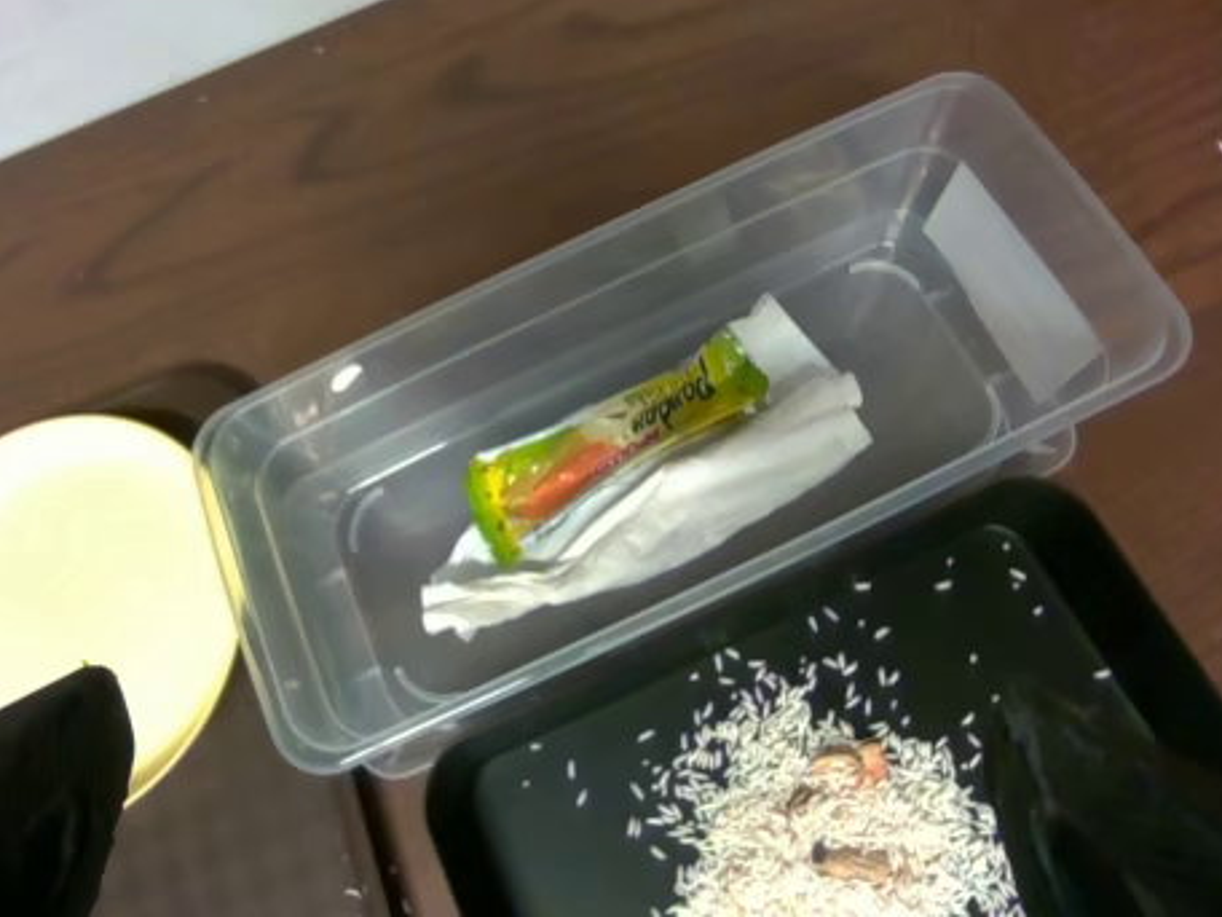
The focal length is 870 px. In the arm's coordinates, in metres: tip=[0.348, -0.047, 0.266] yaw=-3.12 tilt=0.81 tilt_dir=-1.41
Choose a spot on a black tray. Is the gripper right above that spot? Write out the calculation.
Black tray: pixel (539, 853)
Spot straight below the gripper: (650, 764)
Error right in the image ≈ -0.045 m
Error up in the image ≈ -0.033 m
Image right, in the arm's axes = (cos(yaw), sin(yaw)) = (cos(-3.12), sin(-3.12)) = (-1.000, -0.022)
Image up, in the arm's axes = (-sin(yaw), cos(yaw)) = (0.022, -1.000)
Move = error right × image right + error up × image up = -0.045 × (-1.000, -0.022) + (-0.033) × (0.022, -1.000) = (0.044, 0.034) m
Target = tip + move = (0.348, -0.047) + (0.044, 0.034) = (0.392, -0.013) m
Distance to move = √(0.044² + 0.034²) = 0.056 m
Lined up (within 0.02 m)? 0.056 ≥ 0.02, so no
